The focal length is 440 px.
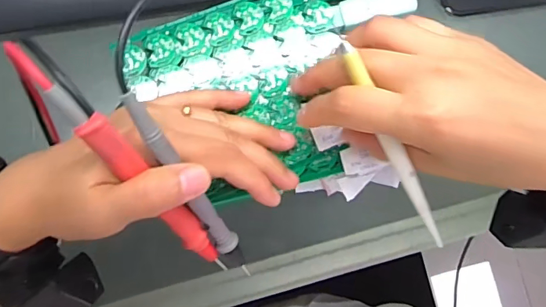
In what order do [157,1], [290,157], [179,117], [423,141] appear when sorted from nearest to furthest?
1. [423,141]
2. [179,117]
3. [290,157]
4. [157,1]

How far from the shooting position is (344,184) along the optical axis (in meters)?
0.288

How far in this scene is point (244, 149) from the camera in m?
0.253

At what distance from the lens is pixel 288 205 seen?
0.382 m

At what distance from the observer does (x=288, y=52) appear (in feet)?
0.960

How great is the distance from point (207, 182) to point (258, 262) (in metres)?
0.178

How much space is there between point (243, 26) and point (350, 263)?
218 millimetres

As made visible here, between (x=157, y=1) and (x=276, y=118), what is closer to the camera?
(x=276, y=118)

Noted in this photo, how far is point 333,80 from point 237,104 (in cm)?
6.5

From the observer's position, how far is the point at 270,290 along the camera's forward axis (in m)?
0.374

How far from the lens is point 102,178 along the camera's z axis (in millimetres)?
211

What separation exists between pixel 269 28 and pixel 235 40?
2.4cm

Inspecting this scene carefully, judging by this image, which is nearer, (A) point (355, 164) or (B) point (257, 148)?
(B) point (257, 148)

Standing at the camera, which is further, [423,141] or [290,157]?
[290,157]

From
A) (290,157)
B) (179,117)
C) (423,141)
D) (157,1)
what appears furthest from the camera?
(157,1)

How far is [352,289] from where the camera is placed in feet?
2.362

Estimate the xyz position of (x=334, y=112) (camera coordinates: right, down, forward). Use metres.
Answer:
(0.031, -0.021, 0.225)

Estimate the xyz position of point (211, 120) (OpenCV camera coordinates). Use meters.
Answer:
(-0.036, -0.019, 0.260)

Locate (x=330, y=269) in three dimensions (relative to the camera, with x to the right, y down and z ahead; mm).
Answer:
(49, 100, 381)

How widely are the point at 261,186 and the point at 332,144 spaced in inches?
2.44

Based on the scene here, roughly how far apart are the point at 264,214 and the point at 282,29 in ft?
0.520

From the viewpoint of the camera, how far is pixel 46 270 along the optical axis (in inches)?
10.52

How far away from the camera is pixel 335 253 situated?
386 millimetres
